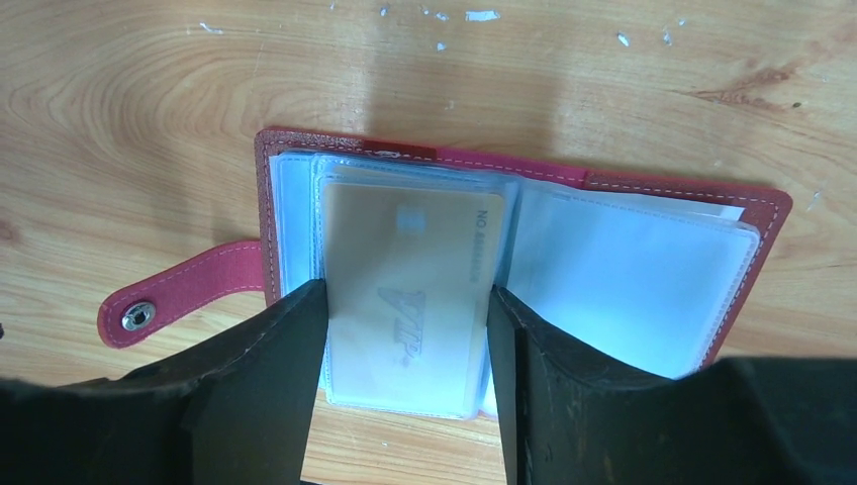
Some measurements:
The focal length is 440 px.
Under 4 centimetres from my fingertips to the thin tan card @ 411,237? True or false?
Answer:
True.
